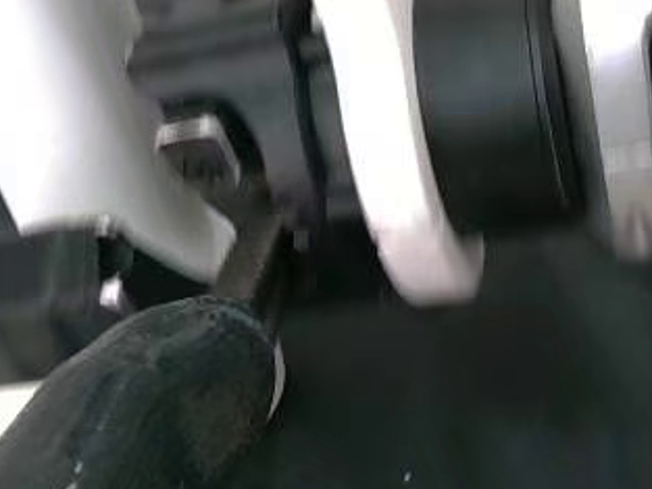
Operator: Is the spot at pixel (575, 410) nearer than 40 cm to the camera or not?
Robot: yes
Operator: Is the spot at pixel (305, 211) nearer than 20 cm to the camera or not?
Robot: yes
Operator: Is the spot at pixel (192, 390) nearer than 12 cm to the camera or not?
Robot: yes
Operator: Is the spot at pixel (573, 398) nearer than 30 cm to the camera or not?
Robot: yes
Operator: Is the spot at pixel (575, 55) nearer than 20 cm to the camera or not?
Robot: yes
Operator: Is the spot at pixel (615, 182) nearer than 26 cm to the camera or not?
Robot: yes
